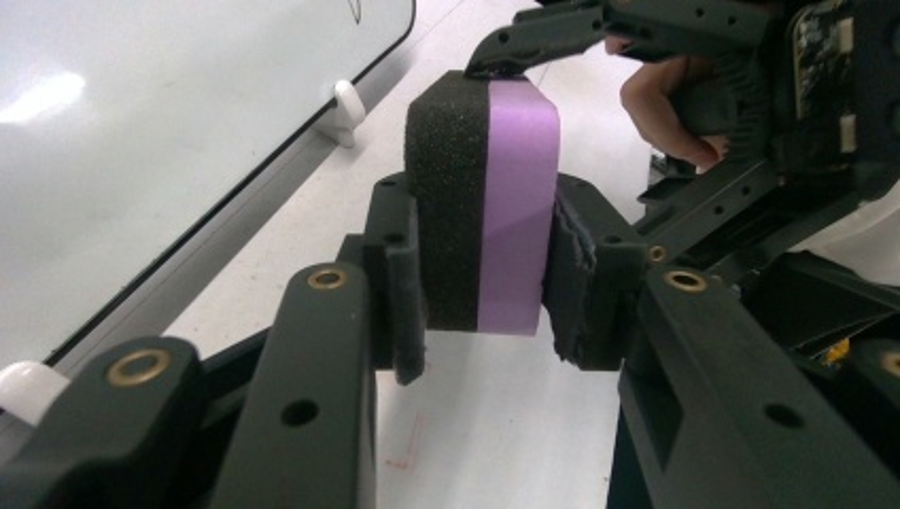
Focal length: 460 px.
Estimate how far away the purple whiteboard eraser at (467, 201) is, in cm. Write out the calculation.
Real size ~ 3.0 cm
Edge pixels: (416, 198), (553, 207)
Size in pixels = sqrt((553 - 416)**2 + (207 - 198)**2) = 137 px
Depth = focal length * real size / size in pixels = 460 * 3.0 / 137 = 10.1 cm
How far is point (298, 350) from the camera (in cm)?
6.1
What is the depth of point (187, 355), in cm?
6.0
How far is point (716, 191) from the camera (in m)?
0.145
